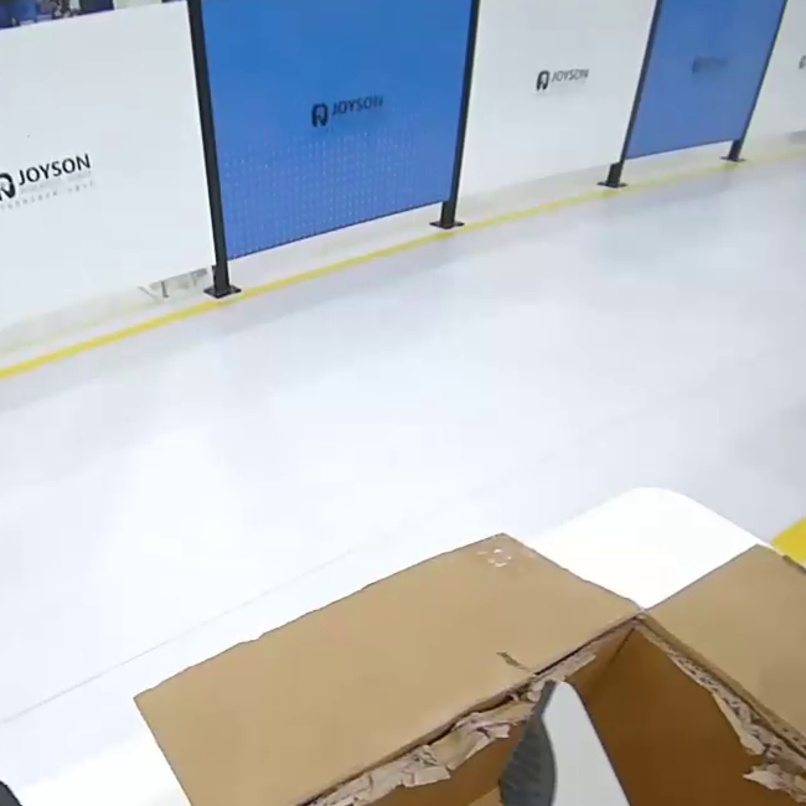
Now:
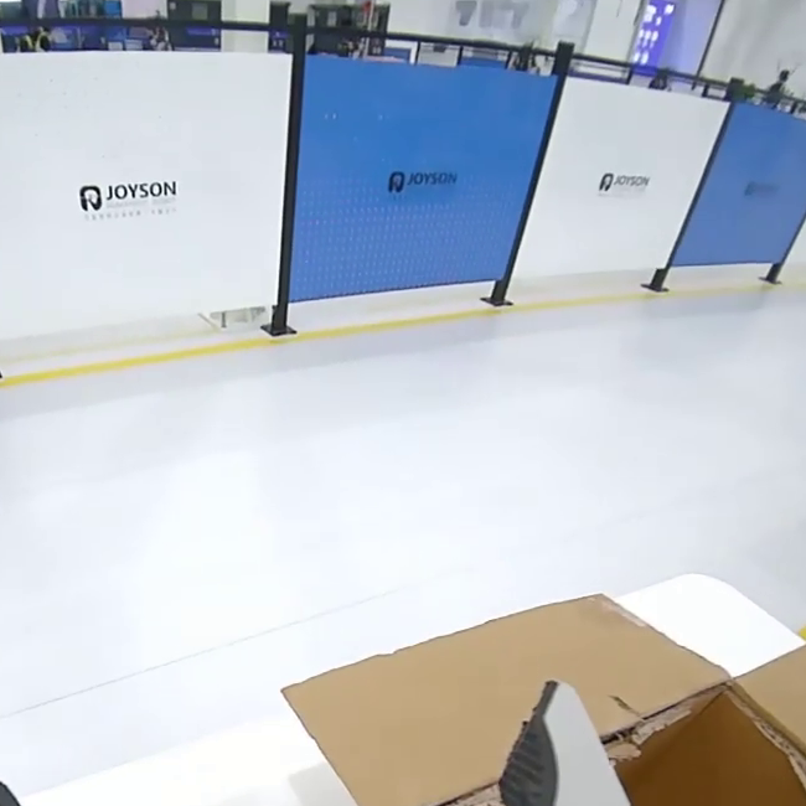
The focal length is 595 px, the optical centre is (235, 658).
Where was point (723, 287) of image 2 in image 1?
[683, 173]
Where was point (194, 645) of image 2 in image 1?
[164, 632]
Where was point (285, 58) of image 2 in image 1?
[180, 5]
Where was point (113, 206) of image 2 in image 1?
[27, 191]
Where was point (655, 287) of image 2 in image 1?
[612, 183]
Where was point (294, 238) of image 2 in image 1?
[222, 192]
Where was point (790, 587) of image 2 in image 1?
[781, 479]
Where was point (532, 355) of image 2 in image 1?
[489, 275]
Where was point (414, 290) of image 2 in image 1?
[358, 226]
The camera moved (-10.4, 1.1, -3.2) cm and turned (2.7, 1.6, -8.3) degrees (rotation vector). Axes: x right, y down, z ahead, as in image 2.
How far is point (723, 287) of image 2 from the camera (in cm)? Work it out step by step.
Same point in image 1: (683, 173)
Lens distortion: too large to triangulate
Depth by eye ≈ 388.4 cm
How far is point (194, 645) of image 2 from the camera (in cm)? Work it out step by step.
Same point in image 1: (164, 632)
Lens distortion: small
Without the rotation = (164, 632) rotated by (-2.7, -1.6, 8.3) degrees = (150, 649)
Shift in x = 150 - 194 = -44 px
Pixels from centre = 150 - 235 = -85 px
Depth = (focal length * move right - pixels from centre * move ahead) / shift = (595 * (-10.4) - (-85) * (-3.2)) / (-44) = (-6188 - 272) / (-44) = -6460 / (-44) = 146.8 cm
